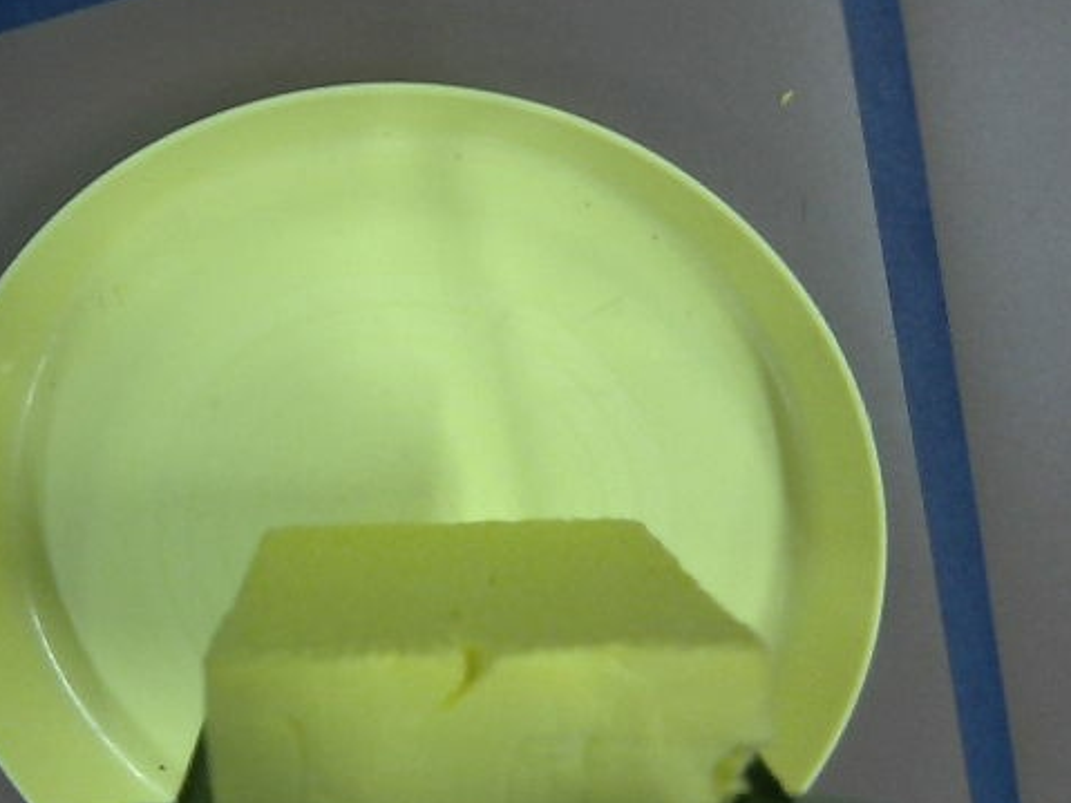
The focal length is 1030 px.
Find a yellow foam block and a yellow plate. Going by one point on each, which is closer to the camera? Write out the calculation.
Yellow foam block: at (490, 698), depth ≈ 12.0 cm
Yellow plate: at (401, 367), depth ≈ 22.3 cm
Compare the depths: 12.0 < 22.3
Closer to the camera: yellow foam block
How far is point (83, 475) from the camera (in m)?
0.234
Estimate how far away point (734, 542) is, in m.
0.228
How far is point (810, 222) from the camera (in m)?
0.213
